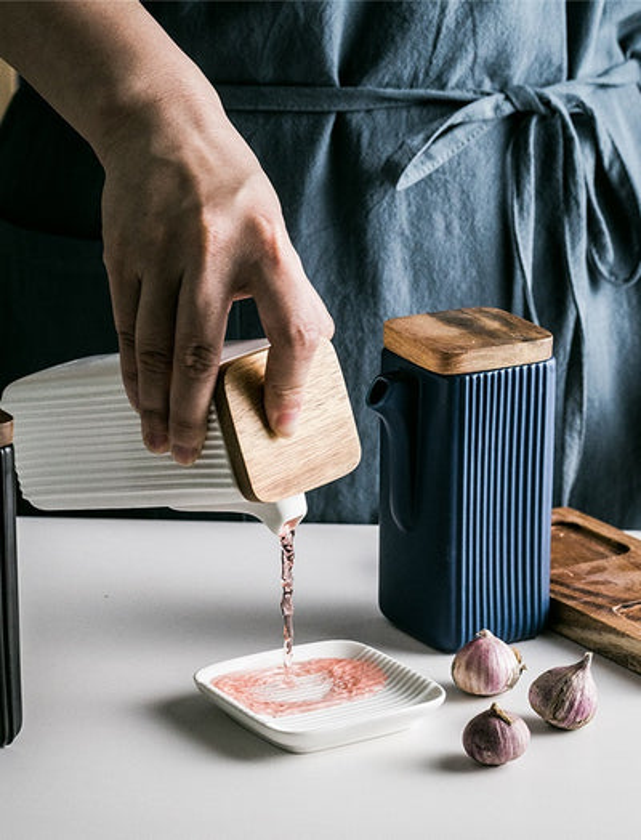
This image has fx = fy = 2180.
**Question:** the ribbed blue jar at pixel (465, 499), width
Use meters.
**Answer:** 0.08

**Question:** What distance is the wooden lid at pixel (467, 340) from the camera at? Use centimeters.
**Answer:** 103

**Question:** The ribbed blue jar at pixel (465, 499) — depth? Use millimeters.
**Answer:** 1032

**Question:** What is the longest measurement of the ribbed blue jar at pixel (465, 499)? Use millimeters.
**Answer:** 159

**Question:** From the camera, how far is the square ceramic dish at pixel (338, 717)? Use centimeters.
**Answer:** 96

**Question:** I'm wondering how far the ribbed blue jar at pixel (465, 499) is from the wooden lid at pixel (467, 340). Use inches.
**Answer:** 3

